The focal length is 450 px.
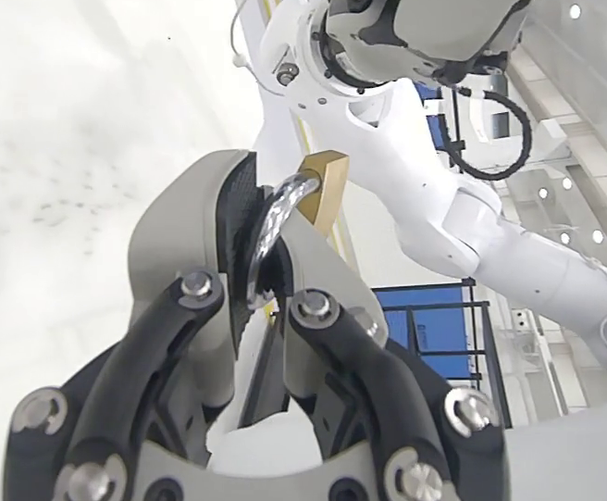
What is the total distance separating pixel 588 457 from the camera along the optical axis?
1.381ft

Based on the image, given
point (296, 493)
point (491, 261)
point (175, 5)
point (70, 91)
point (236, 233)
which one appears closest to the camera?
point (296, 493)

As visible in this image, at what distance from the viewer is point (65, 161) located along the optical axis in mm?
281

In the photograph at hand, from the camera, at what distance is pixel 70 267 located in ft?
0.942

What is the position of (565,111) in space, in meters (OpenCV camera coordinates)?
(3.713, -1.951, 6.266)

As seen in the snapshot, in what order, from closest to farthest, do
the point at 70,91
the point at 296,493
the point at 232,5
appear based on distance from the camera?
the point at 296,493 < the point at 70,91 < the point at 232,5

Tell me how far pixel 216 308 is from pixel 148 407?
0.073 feet

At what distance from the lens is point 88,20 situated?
30.1 cm

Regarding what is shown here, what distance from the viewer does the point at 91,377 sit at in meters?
0.082

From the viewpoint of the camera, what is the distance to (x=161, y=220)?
0.332 feet

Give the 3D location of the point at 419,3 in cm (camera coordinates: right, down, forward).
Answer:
(4.4, -9.1, 15.7)

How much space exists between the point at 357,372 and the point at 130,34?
377mm

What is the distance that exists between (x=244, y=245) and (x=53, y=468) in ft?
0.205

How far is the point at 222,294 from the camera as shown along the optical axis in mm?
93

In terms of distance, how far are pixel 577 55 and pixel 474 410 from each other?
773.6cm

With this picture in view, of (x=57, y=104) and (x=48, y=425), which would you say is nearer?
(x=48, y=425)

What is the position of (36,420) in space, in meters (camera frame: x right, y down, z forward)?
(-0.044, 0.028, 0.072)

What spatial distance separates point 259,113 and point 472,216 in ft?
1.190

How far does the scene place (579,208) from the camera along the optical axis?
592.2cm

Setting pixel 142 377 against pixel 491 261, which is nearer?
pixel 142 377

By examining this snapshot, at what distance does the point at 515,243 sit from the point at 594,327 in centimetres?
13.6

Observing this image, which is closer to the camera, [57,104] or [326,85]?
[57,104]

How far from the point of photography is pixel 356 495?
0.222ft
